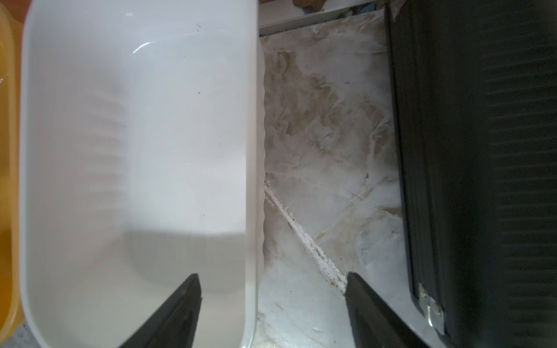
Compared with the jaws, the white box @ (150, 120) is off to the left.
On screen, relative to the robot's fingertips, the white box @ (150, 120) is higher.
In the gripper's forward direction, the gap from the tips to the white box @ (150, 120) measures 4.7in.
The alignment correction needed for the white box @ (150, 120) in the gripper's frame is 4.6in to the left and 1.9in up.
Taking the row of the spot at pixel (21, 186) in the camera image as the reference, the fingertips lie below it.
